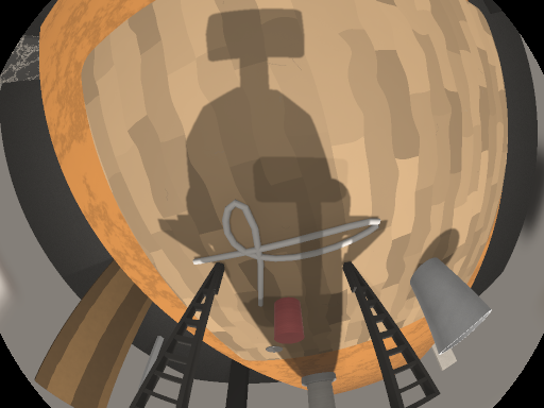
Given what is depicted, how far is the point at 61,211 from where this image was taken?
1114mm

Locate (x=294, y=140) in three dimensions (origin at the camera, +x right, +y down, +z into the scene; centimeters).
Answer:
(1.4, -3.7, 10.6)

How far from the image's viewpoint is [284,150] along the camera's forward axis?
0.356 ft

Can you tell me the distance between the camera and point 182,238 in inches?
5.37

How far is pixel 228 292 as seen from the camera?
16.2 cm

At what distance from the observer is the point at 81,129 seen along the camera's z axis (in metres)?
0.095

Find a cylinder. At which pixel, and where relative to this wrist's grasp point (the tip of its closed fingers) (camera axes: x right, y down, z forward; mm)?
[288, 321], offset (4, 50, -5)

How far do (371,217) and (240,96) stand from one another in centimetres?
12.2

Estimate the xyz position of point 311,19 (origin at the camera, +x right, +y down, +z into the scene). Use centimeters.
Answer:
(2.4, -11.2, 7.2)

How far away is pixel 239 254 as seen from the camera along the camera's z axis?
13.5cm

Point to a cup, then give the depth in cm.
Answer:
(444,303), 10.1 cm

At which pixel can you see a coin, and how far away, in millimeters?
[274, 349], 219 millimeters

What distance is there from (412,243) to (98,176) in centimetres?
29.6

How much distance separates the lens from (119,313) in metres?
1.021

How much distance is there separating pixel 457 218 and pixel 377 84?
0.538 feet

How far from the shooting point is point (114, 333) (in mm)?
869
